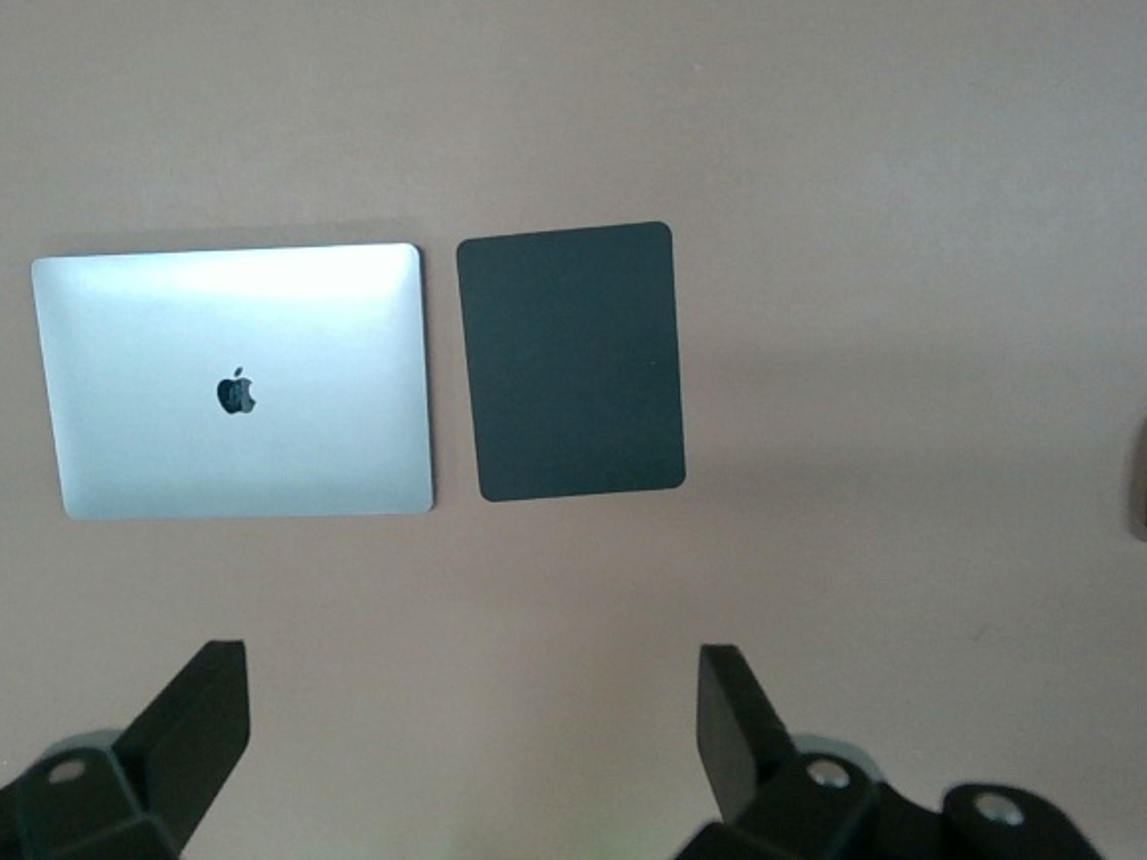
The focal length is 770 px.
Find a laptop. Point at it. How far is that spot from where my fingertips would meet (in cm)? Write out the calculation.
Where the fingertips would meet: pixel (472, 683), depth ~ 16.4 cm
Laptop: pixel (230, 384), depth ~ 59.9 cm
Forward = object depth - fingertip depth = 59.9 - 16.4 = 43.5 cm
Right of the fingertips ~ -21.7 cm
Down from the fingertips ~ -7.0 cm
Straight-line distance = sqrt(forward**2 + right**2 + down**2) = sqrt(43.5**2 + (-21.7)**2 + (-7.0)**2) = 49.1 cm
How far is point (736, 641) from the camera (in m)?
0.631
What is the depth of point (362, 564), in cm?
62.8
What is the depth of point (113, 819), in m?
0.091
